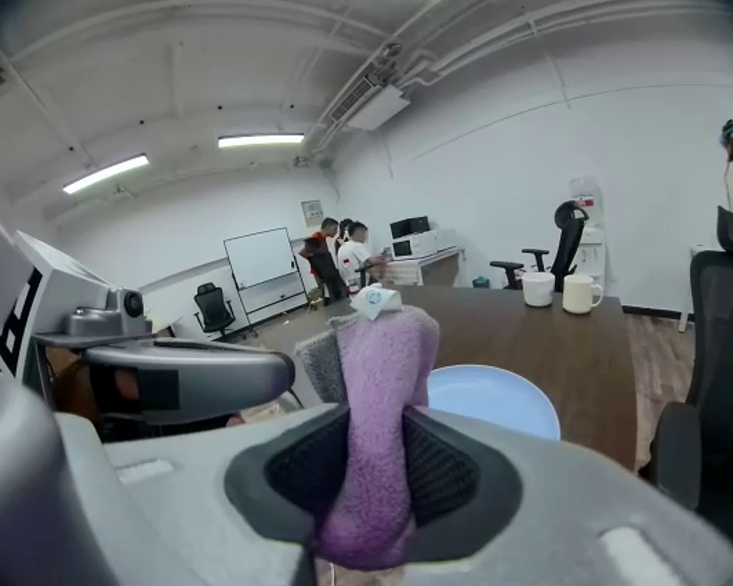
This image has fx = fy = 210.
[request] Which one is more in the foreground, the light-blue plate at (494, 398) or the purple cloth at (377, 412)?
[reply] the purple cloth
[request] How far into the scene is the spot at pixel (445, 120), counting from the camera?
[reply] 245.3 cm
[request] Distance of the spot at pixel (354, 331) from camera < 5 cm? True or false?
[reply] false
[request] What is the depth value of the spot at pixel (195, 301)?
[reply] 320.3 cm
